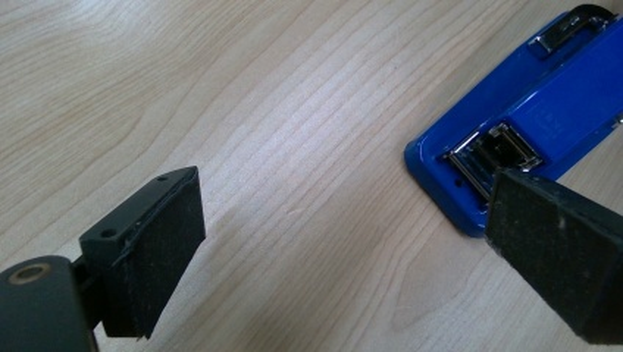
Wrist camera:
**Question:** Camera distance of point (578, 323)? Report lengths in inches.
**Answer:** It's 3 in away.

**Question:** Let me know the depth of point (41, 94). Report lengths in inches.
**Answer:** It's roughly 5 in from the lens.

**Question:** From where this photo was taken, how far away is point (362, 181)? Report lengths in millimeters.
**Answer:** I'd say 133 mm.

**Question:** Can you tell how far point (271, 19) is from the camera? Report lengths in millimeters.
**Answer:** Its depth is about 150 mm.

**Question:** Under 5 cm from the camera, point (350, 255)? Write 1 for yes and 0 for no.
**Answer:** 0

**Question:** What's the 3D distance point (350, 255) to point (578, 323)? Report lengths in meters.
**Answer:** Roughly 0.07 m.

